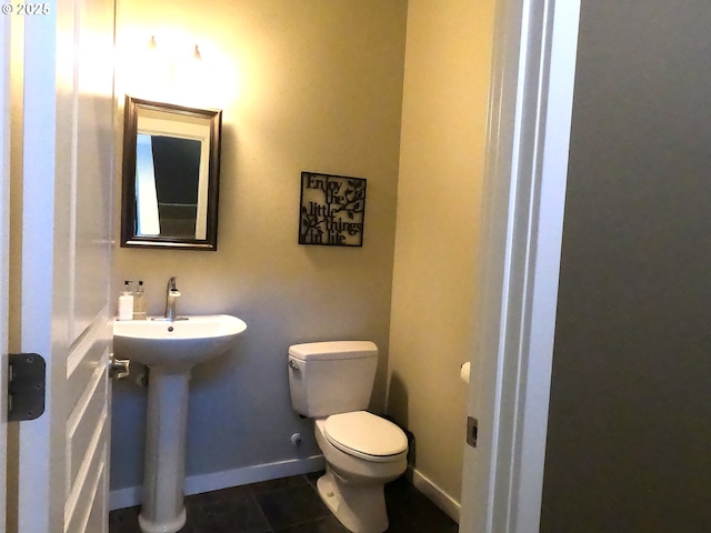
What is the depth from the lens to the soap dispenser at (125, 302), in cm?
190.7
